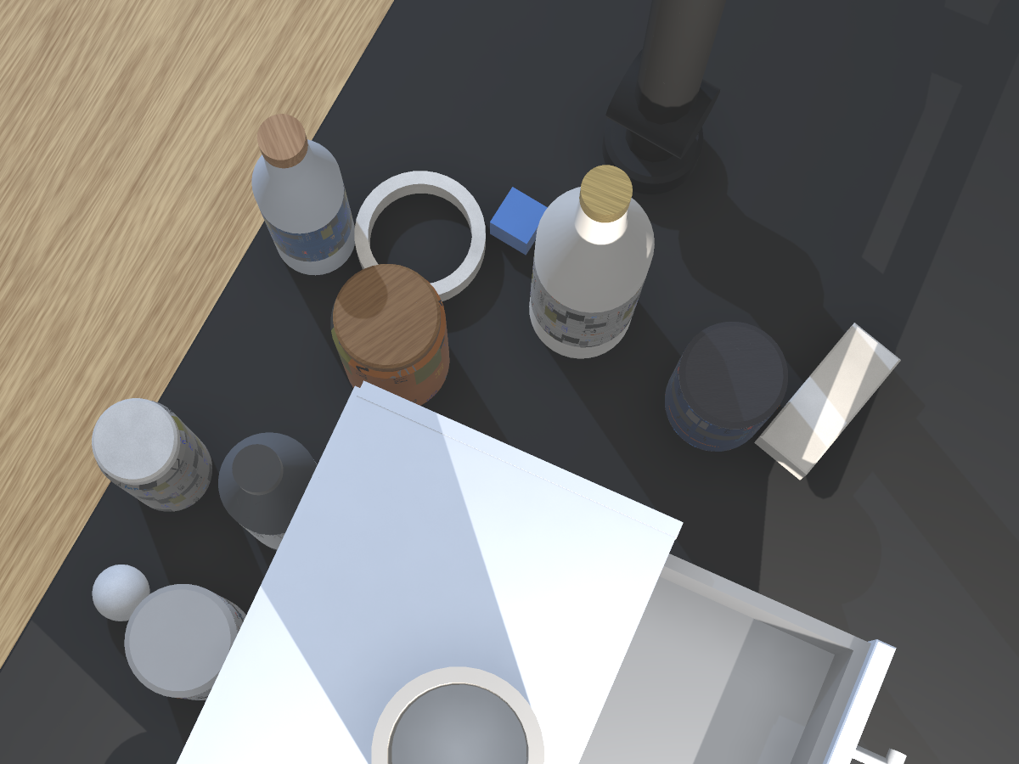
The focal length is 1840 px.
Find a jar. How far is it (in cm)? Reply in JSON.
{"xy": [151, 454], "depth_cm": 118.5}
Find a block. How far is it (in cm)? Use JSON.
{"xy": [827, 401], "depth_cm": 131.3}
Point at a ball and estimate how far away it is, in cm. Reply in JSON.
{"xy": [120, 592], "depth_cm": 127.3}
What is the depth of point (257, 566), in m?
1.317
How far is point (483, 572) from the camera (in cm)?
104.9
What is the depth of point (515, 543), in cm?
105.3
